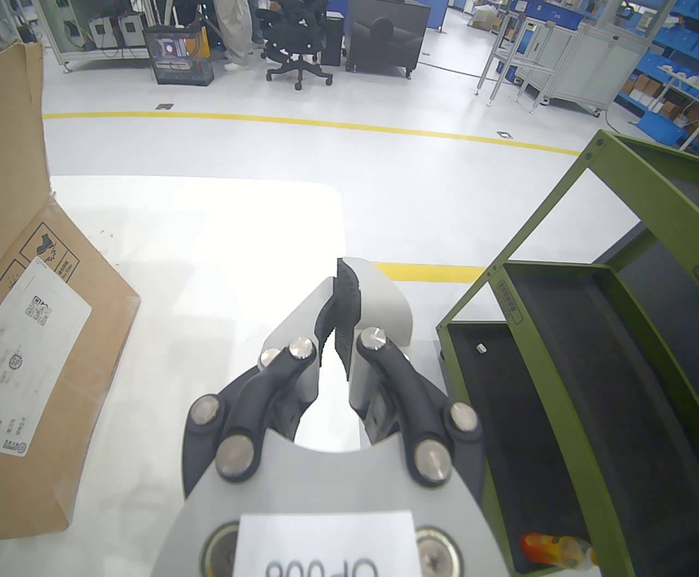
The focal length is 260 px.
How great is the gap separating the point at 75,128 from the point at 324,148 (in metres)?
1.662

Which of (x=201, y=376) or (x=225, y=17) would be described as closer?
(x=201, y=376)

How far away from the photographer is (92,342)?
0.872 feet

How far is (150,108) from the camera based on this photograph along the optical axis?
1.843 meters

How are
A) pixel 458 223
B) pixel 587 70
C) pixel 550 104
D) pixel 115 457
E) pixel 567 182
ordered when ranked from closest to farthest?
pixel 115 457 → pixel 567 182 → pixel 458 223 → pixel 587 70 → pixel 550 104

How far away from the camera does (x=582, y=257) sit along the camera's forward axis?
1.316 metres

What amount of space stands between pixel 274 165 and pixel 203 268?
1341 mm

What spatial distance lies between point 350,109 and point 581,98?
2.756 metres

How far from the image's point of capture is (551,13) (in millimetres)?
1970

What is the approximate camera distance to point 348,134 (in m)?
1.820

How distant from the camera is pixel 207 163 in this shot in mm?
1496

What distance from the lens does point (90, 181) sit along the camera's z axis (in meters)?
0.421

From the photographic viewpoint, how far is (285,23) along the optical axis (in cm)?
209.5

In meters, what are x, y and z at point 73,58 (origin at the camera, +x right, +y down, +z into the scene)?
(-2.551, -2.171, 2.287)

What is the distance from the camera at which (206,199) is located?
1.433ft

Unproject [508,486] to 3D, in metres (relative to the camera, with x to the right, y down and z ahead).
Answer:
(0.469, 0.557, 0.654)

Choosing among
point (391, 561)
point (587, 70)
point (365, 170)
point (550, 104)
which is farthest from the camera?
point (550, 104)

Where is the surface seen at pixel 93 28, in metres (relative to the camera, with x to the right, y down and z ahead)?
(-2.315, -2.417, 2.216)

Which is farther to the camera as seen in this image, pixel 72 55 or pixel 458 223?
pixel 72 55

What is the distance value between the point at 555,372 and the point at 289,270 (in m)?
0.543

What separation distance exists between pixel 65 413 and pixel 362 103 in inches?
100.76

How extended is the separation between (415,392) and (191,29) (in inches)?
117.59

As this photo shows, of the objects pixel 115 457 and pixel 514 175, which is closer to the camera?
pixel 115 457
